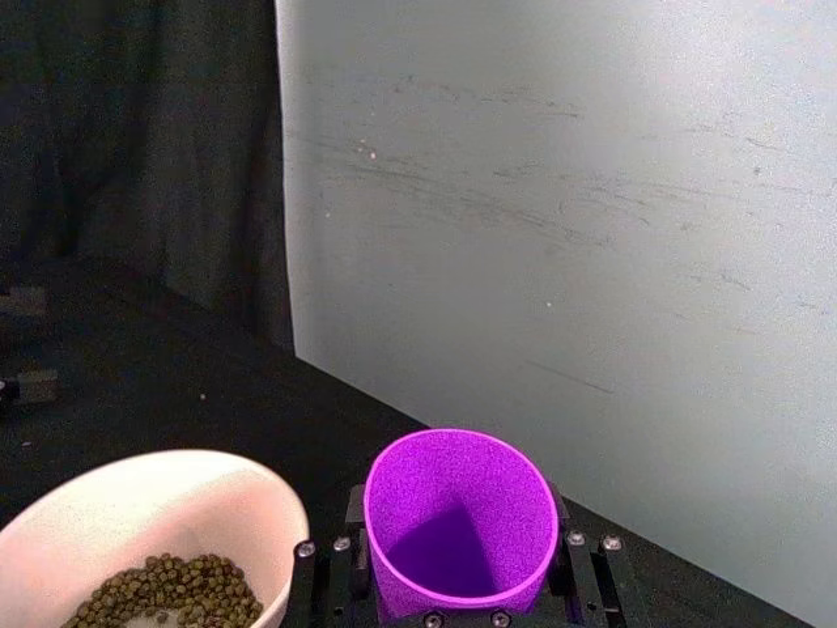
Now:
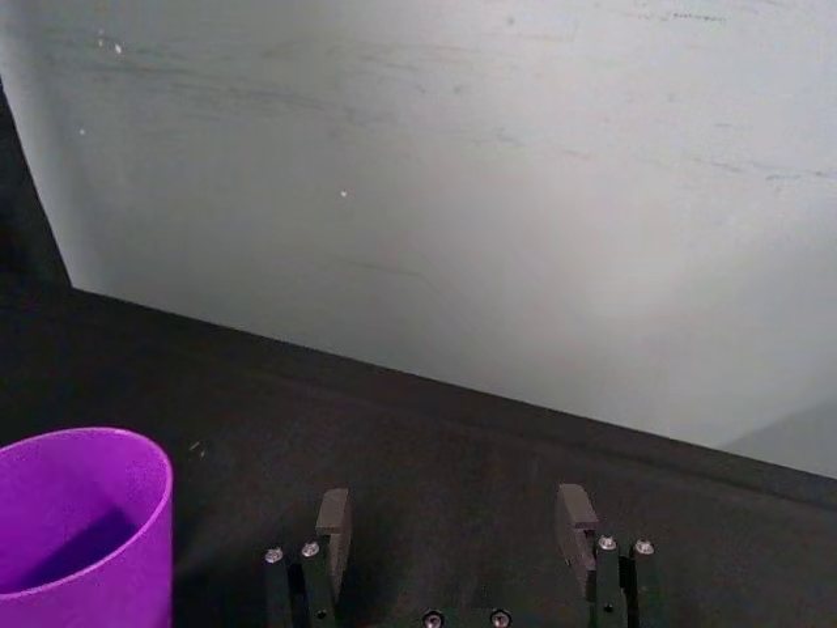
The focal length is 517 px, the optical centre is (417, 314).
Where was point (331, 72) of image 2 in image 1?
[558, 196]
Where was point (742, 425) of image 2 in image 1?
out of view
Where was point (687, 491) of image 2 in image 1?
out of view
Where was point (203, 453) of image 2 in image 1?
hidden
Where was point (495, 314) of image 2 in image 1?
[687, 449]
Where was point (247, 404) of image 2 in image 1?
hidden
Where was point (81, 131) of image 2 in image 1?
[327, 215]
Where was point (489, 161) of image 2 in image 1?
[709, 299]
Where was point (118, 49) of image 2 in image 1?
[373, 155]
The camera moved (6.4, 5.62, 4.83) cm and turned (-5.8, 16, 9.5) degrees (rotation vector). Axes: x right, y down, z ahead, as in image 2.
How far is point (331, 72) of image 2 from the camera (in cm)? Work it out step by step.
In image 1: (558, 196)
Lens distortion: small
Corrected for the turn = (558, 196) rotated by (5.8, -16, -9.5) degrees = (387, 134)
Disparity in y = 134 − 72 = 62 px
Pixels from centre = 134 − 314 = -180 px
Depth = (focal length × move down − pixels from centre × move ahead) ÷ disparity = (517 × 5.62 − (-180) × 4.83) ÷ 62 = (2905.54 − (-869.4)) ÷ 62 = 3774.94 ÷ 62 = 60.9 cm
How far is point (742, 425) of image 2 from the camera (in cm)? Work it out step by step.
In image 1: out of view, so can't triangulate
Estimated depth ≈ 64.5 cm
